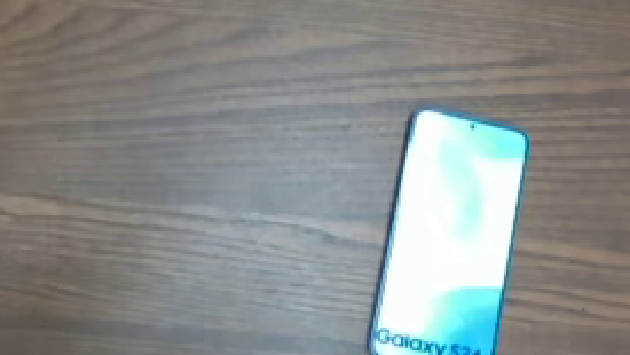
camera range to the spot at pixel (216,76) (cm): 46.5
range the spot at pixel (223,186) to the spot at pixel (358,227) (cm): 8.7
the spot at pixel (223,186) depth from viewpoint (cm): 45.5
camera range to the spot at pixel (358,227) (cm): 46.8
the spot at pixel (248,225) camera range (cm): 45.4
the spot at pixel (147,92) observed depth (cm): 45.4
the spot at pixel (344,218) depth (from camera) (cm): 46.7
